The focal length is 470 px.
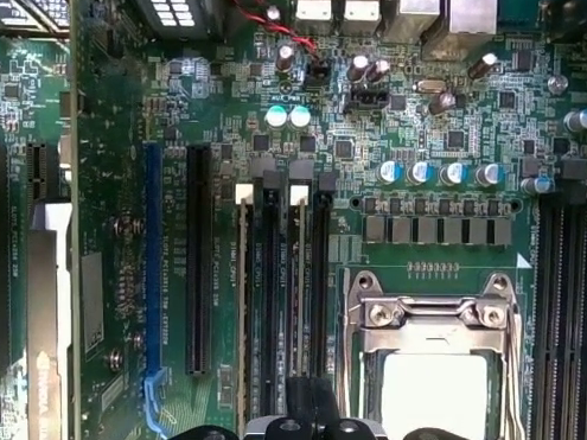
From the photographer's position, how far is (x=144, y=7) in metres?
0.160

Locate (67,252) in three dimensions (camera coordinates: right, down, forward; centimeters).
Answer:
(-5.8, 0.8, 11.7)

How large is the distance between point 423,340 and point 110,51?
0.153 meters

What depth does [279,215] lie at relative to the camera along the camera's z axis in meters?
0.184

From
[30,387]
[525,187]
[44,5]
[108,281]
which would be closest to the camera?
[30,387]

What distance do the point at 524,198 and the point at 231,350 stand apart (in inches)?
5.35

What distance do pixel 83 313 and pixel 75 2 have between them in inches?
3.09

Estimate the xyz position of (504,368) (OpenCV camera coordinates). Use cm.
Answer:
(8.6, 6.0, 18.9)

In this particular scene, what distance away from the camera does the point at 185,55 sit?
0.188 meters

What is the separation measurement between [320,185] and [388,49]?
0.220 feet

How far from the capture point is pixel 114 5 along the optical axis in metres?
0.141

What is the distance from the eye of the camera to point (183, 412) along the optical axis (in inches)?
7.29

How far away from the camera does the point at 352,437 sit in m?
0.104

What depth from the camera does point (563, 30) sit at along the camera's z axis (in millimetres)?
191

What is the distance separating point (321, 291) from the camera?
0.615 feet

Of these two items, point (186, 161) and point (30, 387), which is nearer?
point (30, 387)

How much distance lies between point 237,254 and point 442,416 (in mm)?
106

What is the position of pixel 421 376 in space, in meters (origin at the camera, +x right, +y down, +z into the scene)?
(0.051, 0.063, 0.185)

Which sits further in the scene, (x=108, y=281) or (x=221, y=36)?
(x=221, y=36)

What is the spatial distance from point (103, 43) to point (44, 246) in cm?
6.0

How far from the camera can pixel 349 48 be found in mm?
191

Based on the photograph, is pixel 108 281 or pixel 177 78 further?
pixel 177 78

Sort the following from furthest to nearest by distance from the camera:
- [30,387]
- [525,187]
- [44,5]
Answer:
[525,187] → [44,5] → [30,387]
